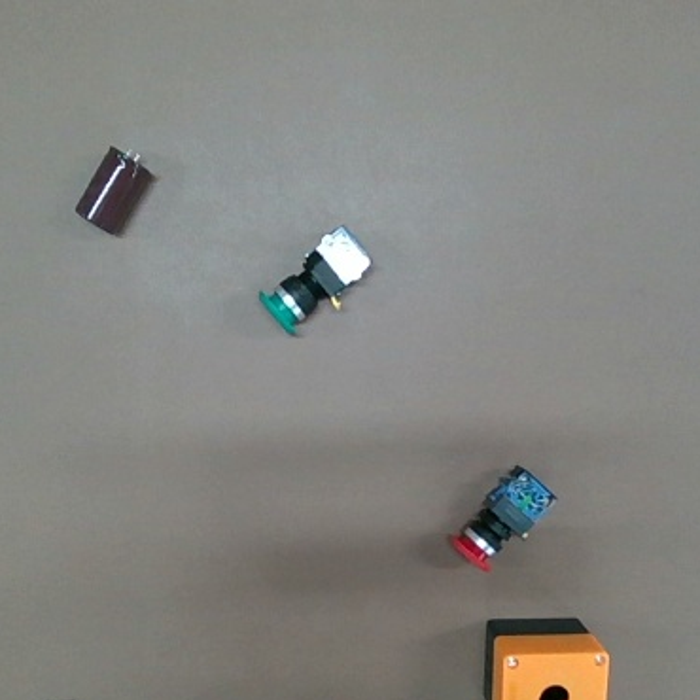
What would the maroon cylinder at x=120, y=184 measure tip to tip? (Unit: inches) around 2.1 inches
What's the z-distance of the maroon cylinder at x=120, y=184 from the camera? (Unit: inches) around 19.3 inches
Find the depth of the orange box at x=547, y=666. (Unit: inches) around 20.7 inches
